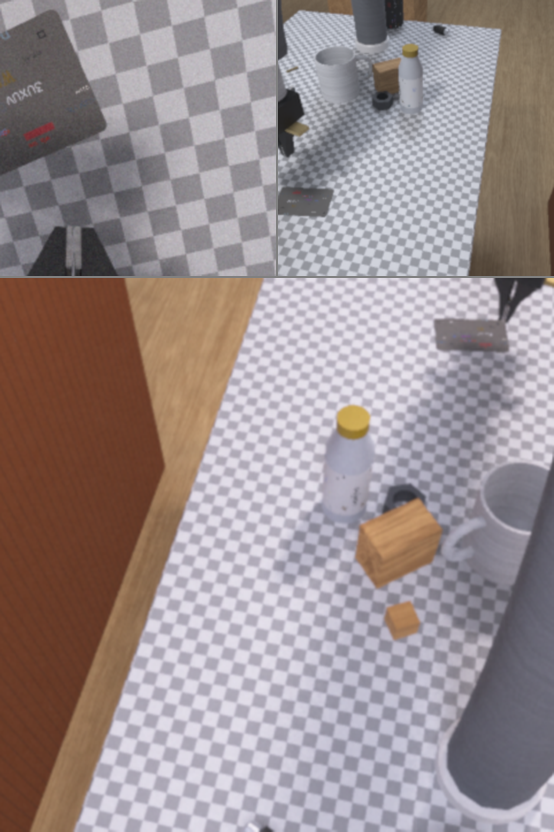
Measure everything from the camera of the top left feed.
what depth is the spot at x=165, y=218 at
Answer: ~0.20m.
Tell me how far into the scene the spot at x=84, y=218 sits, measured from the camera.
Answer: ~0.20m.
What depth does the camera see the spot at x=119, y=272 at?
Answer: ~0.21m.
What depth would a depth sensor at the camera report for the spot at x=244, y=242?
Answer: ~0.21m.
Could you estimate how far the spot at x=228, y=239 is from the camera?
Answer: ~0.21m.
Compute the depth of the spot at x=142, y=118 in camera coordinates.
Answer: ~0.19m.
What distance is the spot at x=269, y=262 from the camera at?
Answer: ~0.21m.
